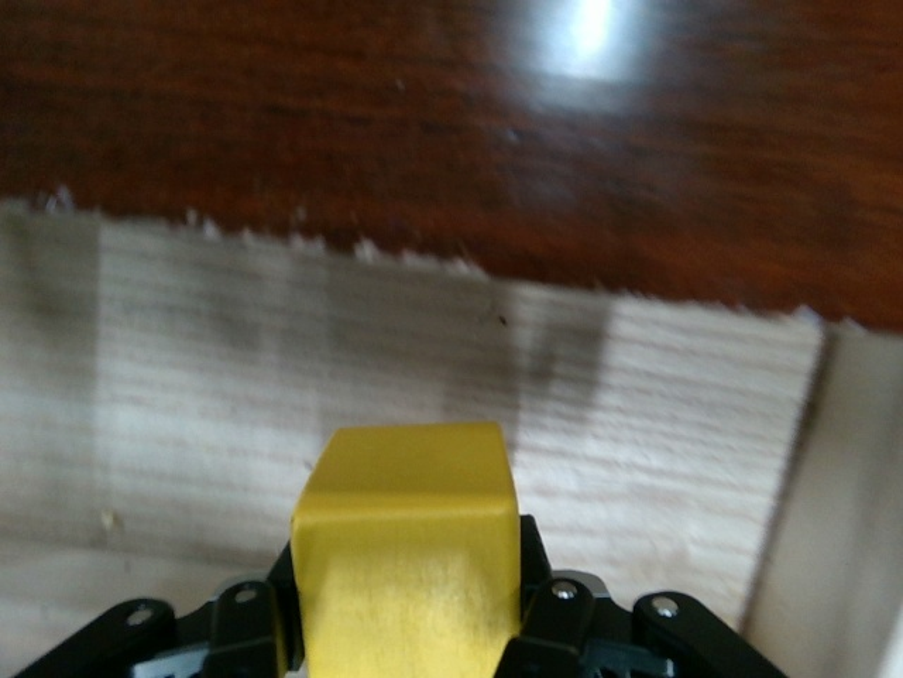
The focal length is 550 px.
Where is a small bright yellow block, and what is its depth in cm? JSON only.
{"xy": [405, 533], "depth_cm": 11.5}
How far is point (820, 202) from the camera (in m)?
0.111
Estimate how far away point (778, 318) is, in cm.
11.3
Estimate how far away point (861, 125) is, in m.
0.108
